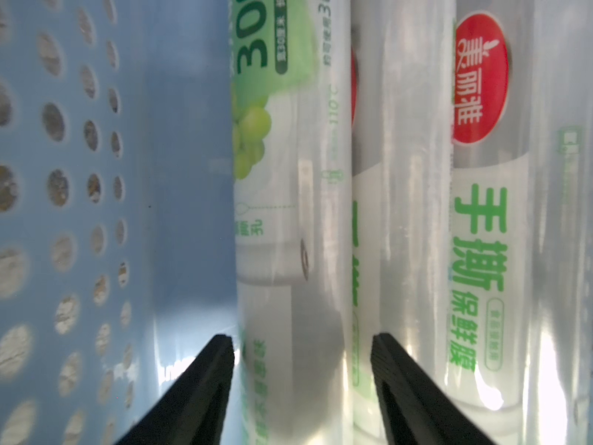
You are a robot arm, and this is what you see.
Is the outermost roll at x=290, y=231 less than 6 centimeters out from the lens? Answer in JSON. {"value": false}
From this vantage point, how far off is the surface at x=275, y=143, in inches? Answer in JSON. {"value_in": 3.3}
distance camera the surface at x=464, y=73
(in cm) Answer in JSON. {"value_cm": 10.1}
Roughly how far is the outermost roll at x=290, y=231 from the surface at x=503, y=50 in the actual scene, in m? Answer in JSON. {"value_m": 0.110}
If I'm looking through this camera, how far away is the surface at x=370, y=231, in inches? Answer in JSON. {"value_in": 4.0}
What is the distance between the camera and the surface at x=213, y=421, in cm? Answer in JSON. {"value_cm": 8.9}
